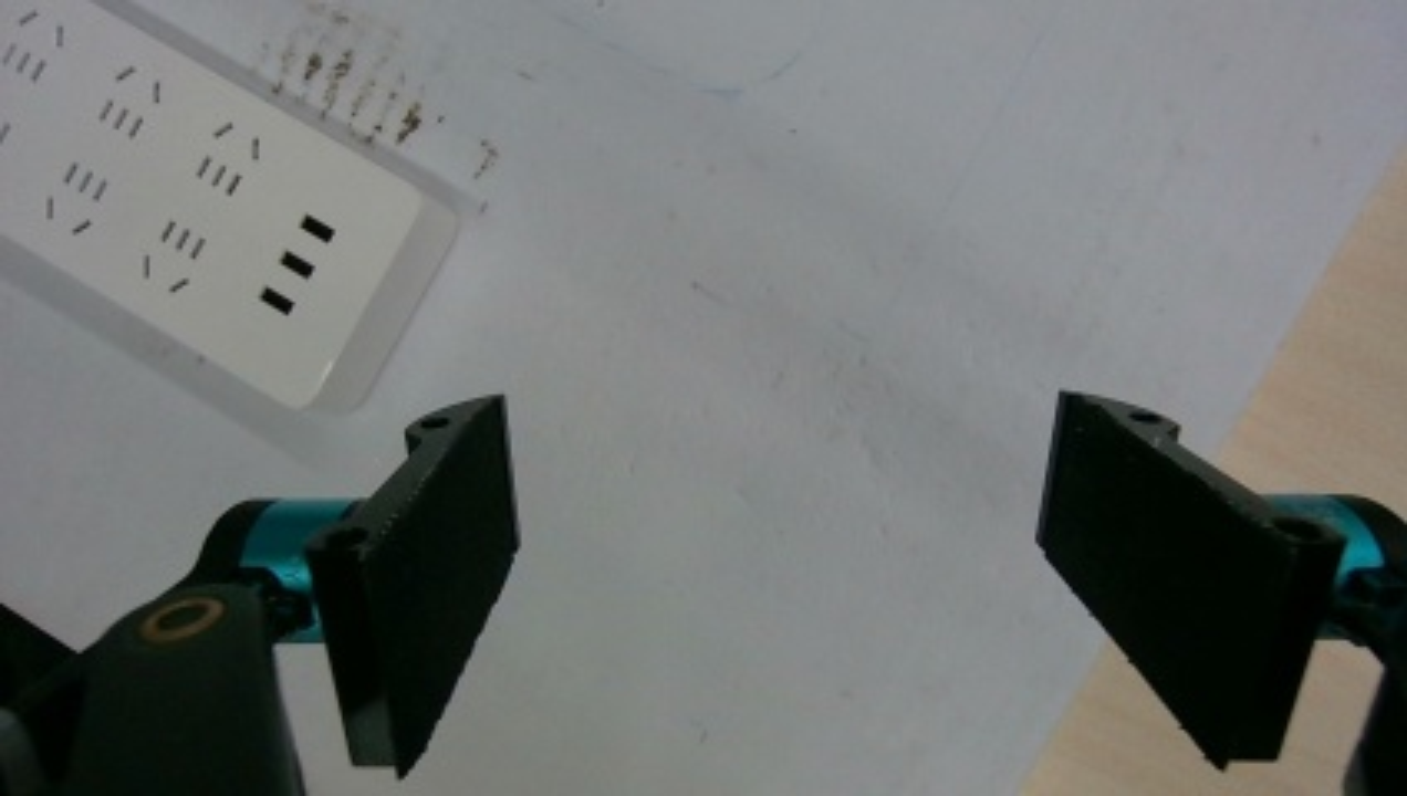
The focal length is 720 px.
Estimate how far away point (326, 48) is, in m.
0.272
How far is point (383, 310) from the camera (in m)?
0.248
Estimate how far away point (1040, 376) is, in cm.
25.1
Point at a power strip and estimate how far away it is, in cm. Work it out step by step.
Pixel: (184, 197)
Edges: (122, 302), (245, 90)
Size in the image = √((245 - 122)² + (302 - 90)²) = 245 px
Real size ≈ 8.4 cm
Depth = focal length · real size / size in the image = 720 · 8.4 / 245 = 24.7 cm
